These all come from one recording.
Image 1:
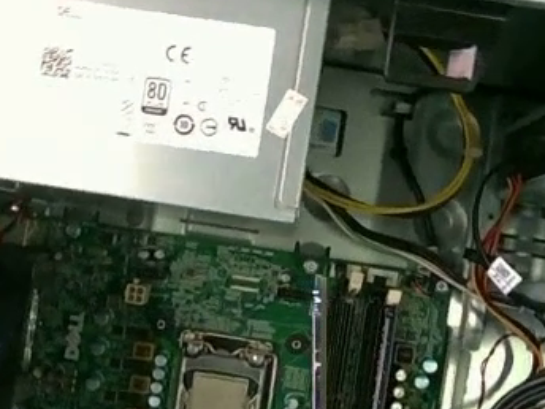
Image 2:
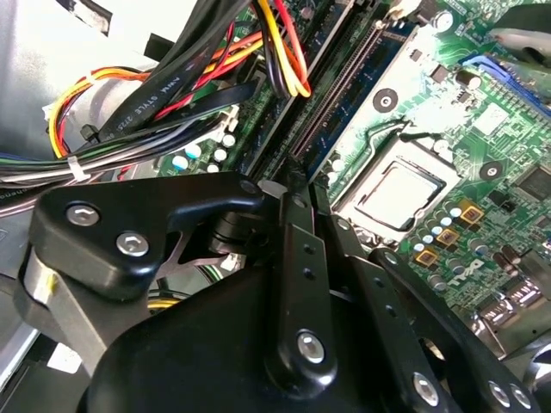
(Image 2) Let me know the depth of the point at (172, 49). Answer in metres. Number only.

0.093

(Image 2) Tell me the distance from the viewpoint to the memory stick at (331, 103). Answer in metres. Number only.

0.154

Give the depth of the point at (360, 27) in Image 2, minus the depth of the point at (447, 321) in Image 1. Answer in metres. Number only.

-0.200

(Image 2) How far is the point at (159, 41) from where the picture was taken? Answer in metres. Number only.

0.107

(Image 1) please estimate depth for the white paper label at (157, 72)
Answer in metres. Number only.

0.208

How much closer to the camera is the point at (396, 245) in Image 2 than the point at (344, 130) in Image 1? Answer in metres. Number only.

0.157

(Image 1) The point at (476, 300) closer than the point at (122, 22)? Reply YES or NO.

NO.

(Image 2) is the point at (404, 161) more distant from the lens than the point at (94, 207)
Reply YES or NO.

YES.

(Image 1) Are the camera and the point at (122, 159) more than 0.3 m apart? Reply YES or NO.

NO.

